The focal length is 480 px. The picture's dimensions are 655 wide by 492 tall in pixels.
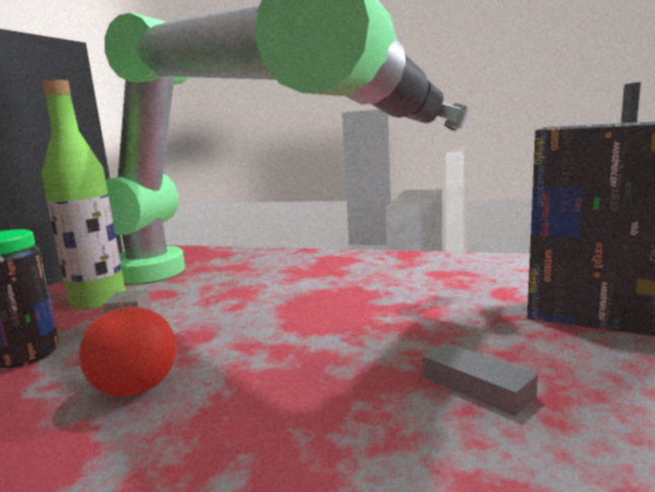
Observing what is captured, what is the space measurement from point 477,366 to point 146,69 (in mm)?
558

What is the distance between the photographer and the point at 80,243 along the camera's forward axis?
0.632 meters

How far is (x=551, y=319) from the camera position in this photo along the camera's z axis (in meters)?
0.524

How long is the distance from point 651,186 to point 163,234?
657mm

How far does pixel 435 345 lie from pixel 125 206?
500 mm

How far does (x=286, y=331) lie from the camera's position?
54.3 centimetres

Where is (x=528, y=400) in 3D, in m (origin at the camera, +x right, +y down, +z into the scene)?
(0.158, 0.121, 0.382)

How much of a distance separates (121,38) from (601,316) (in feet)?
2.230

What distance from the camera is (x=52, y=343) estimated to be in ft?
1.700

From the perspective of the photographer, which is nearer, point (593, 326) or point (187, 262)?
point (593, 326)

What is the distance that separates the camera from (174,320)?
1.954 ft

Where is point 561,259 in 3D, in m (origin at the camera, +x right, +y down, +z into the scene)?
(0.243, 0.014, 0.504)

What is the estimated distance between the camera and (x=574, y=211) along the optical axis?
1.597 feet

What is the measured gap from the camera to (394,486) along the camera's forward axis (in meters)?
0.307

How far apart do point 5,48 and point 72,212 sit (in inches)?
15.16

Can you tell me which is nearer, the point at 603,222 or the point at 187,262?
the point at 603,222

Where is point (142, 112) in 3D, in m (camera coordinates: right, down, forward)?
(-0.267, -0.193, 0.686)

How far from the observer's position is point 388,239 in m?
1.962

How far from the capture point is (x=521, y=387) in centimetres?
36.9

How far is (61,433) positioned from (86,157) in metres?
0.378
